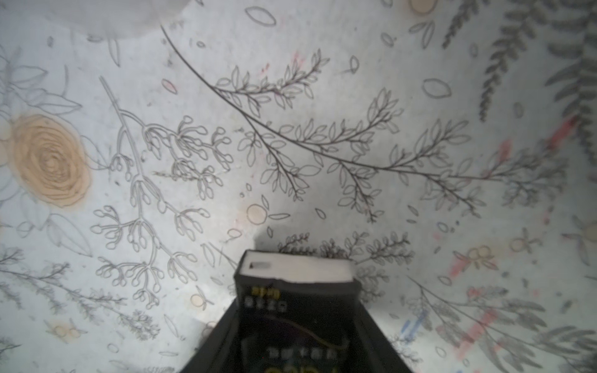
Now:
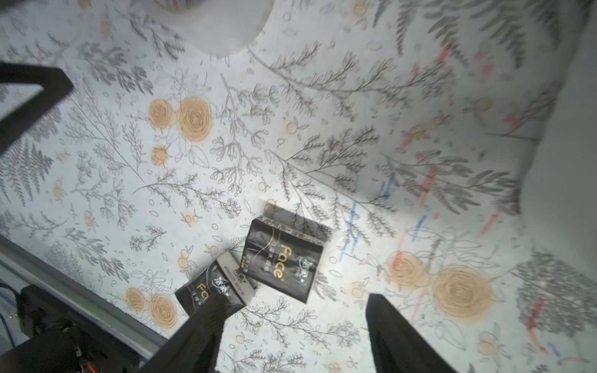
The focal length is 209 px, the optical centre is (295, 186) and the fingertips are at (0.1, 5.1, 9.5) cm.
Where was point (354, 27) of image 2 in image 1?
[403, 38]
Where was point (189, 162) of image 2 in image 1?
[49, 241]
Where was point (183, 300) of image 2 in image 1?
out of view
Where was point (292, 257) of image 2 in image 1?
out of view
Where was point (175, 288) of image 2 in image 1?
out of view
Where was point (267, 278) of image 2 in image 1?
out of view
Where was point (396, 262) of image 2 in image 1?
out of view
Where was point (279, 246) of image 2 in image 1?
out of view
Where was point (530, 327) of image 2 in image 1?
out of view
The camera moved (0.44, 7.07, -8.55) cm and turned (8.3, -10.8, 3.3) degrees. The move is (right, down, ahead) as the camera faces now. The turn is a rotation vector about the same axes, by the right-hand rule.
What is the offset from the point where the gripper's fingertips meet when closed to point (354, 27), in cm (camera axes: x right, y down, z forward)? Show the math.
Same point in image 1: (403, 38)
Lens distortion: small
With the camera's turn undone = (403, 38) rotated by (-8.3, 10.8, -3.3) degrees = (437, 59)
Disparity in x = 437 - 354 = 83 px
Pixels from centre = 437 - 295 = 142 px
Depth = (focal length * move right - pixels from centre * move ahead) / disparity = (209 * 0.44 - 142 * (-8.55)) / 83 = (91.96 - (-1214.1)) / 83 = 1306.06 / 83 = 15.7 cm
Right of the camera: about 4.4 cm
Down from the camera: about -11.1 cm
Offset = (right, down, depth) - fingertips = (4.4, -11.1, 15.7) - (0.1, 5.1, 9.5) = (4.3, -16.2, 6.2) cm
Is that point where the fingertips would close? no
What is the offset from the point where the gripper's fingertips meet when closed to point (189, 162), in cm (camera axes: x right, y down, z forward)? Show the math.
Same point in image 1: (49, 241)
Lens distortion: small
With the camera's turn undone = (49, 241) rotated by (-8.3, 10.8, -3.3) degrees = (122, 274)
Disparity in y = 274 - 162 = 112 px
Pixels from centre = 274 - 186 = 88 px
Depth = (focal length * move down - pixels from centre * move ahead) / disparity = (209 * 7.07 - 88 * (-8.55)) / 112 = (1477.63 - (-752.4)) / 112 = 2230.03 / 112 = 19.9 cm
Right of the camera: about -10.1 cm
Down from the camera: about -2.1 cm
Offset = (right, down, depth) - fingertips = (-10.1, -2.1, 19.9) - (0.1, 5.1, 9.5) = (-10.2, -7.2, 10.4) cm
Is that point where the fingertips would close? no
